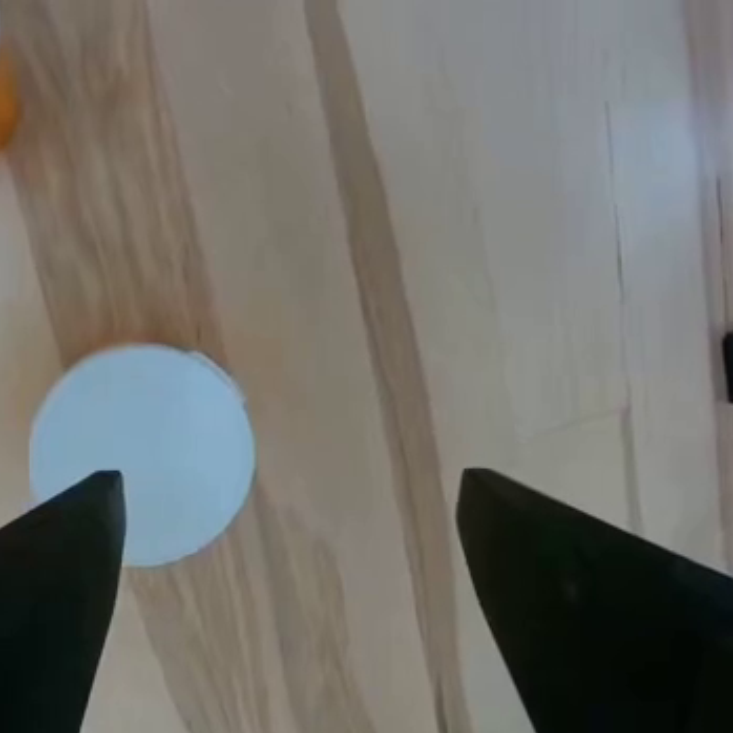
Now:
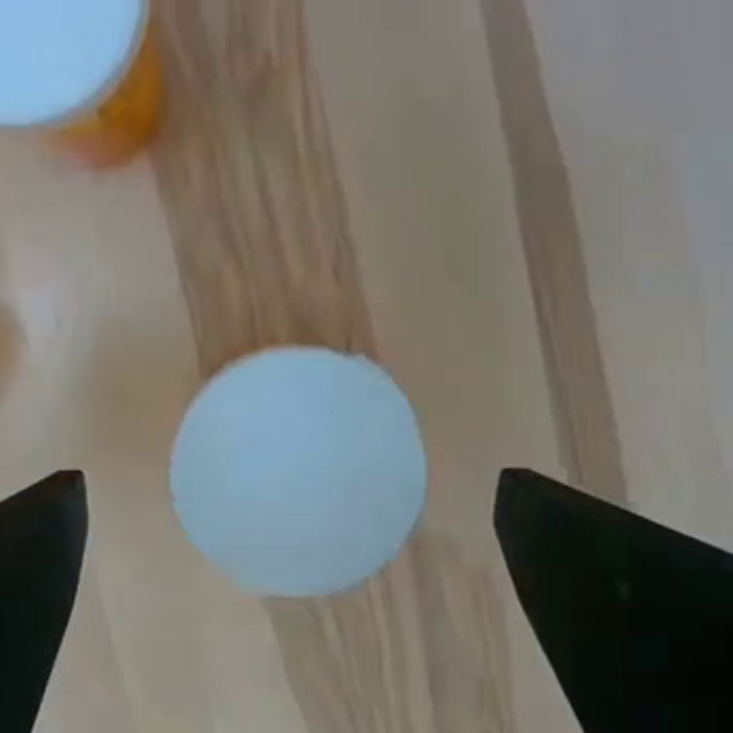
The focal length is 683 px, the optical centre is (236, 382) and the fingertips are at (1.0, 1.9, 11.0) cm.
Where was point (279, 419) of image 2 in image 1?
[127, 410]
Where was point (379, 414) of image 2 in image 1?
[215, 407]
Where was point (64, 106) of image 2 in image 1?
out of view
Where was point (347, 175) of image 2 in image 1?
[194, 184]
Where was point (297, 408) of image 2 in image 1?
[142, 400]
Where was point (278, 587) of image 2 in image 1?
[136, 559]
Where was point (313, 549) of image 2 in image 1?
[160, 522]
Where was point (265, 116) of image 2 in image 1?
[117, 127]
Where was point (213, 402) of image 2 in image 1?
[68, 395]
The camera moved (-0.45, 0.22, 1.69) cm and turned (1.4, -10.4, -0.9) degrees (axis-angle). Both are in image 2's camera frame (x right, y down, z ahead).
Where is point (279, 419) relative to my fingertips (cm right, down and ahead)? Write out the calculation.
Same point in image 1: (127, 410)
Lens distortion: small
Without the rotation = (127, 410) rotated by (-1.4, 10.4, 0.9) degrees = (251, 426)
Parallax in x = 251 − 279 = -28 px
Pixels from centre = 251 − 236 = 15 px
Depth = (focal length × move right − pixels from centre × move ahead) ÷ parallax = (683 × (-0.45) − 15 × 1.69) ÷ (-28) = (-307.35 − 25.35) ÷ (-28) = -332.7 ÷ (-28) = 11.9 cm
Right of the camera = (x − centre x) × depth ÷ focal length = (279 − 236) × 11.9 ÷ 683 = 0.7 cm
Down from the camera = (y − centre y) × depth ÷ focal length = (419 − 382) × 11.9 ÷ 683 = 0.6 cm
Offset = (right, down, depth) − fingertips = (0.7, 0.6, 11.9) − (1.0, 1.9, 11.0) = (-0.3, -1.3, 0.9) cm
Is that point where the fingertips would close? maybe
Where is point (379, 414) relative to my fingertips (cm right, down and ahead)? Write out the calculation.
Same point in image 1: (215, 407)
Lens distortion: small
Without the rotation = (215, 407) rotated by (-1.4, 10.4, 0.9) degrees = (339, 425)
Parallax in x = 339 − 379 = -40 px
Pixels from centre = 339 − 236 = 103 px
Depth = (focal length × move right − pixels from centre × move ahead) ÷ parallax = (683 × (-0.45) − 103 × 1.69) ÷ (-40) = (-307.35 − 174.07) ÷ (-40) = -481.42 ÷ (-40) = 12.0 cm
Right of the camera = (x − centre x) × depth ÷ focal length = (379 − 236) × 12.0 ÷ 683 = 2.5 cm
Down from the camera = (y − centre y) × depth ÷ focal length = (414 − 382) × 12.0 ÷ 683 = 0.6 cm
Offset = (right, down, depth) − fingertips = (2.5, 0.6, 12.0) − (1.0, 1.9, 11.0) = (1.5, -1.3, 1.0) cm
Is that point where the fingertips would close? maybe
